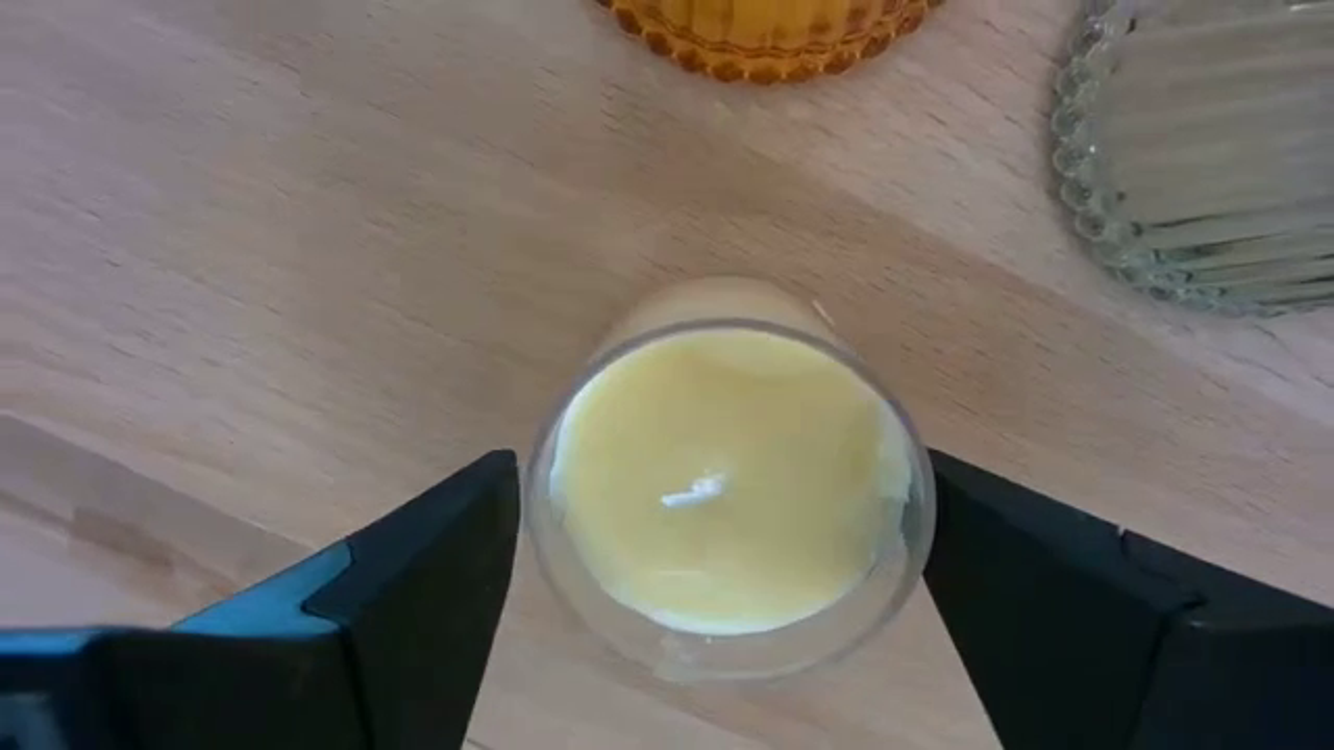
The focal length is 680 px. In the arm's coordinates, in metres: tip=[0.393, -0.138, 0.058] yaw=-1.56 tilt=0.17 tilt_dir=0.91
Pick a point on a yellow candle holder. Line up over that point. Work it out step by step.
Yellow candle holder: pixel (726, 473)
Going straight down, the gripper lands at: (727, 488)
Gap right in the picture ≈ 0.000 m
Gap up in the picture ≈ 0.006 m
Picture right, in the arm's axes = (cos(yaw), sin(yaw)) = (cos(-1.56), sin(-1.56)) = (0.011, -1.000)
Picture up, in the arm's axes = (-sin(yaw), cos(yaw)) = (1.000, 0.011)
Move = gap right × picture right + gap up × picture up = 0.000 × (0.011, -1.000) + 0.006 × (1.000, 0.011) = (0.006, 0.000) m
Target = tip + move = (0.393, -0.138) + (0.006, 0.000) = (0.399, -0.138) m
Length of the move = √(0.006² + 0.000²) = 0.006 m
Already lined up (within 0.02 m)? 0.006 < 0.02, so yes
